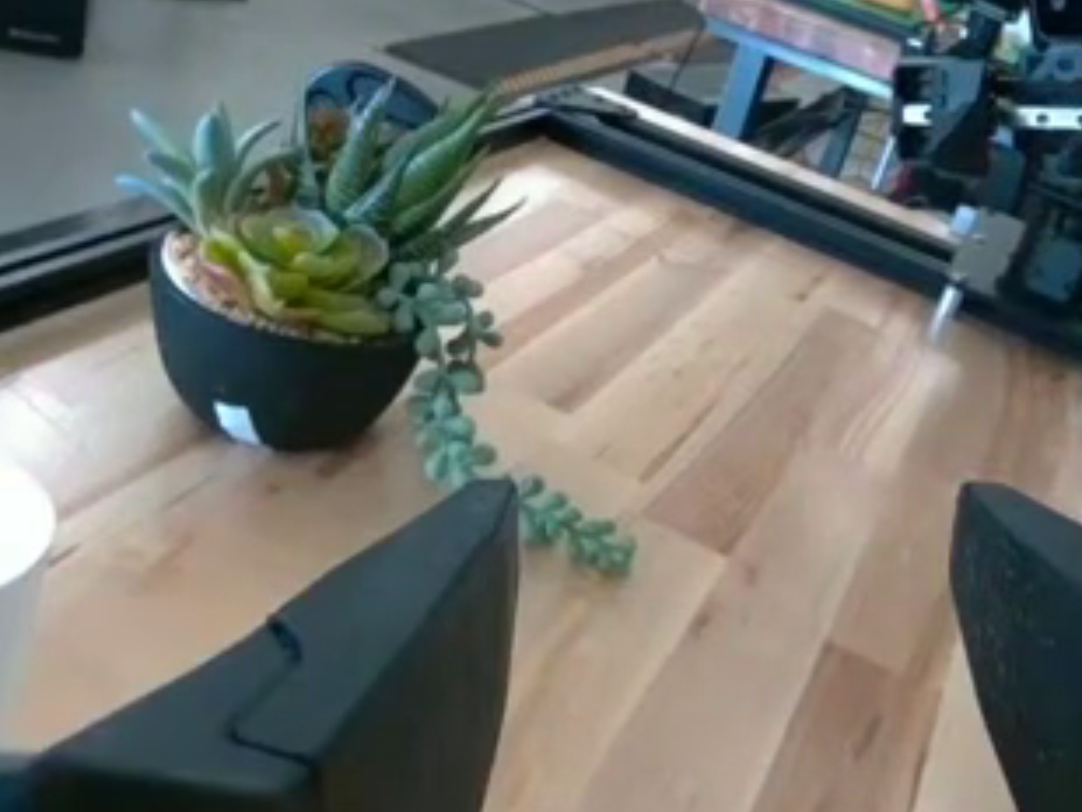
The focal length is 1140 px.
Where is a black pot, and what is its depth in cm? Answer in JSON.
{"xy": [281, 369], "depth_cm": 37.6}
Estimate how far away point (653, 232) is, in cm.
71.8
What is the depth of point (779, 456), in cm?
51.3
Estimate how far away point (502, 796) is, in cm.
30.4
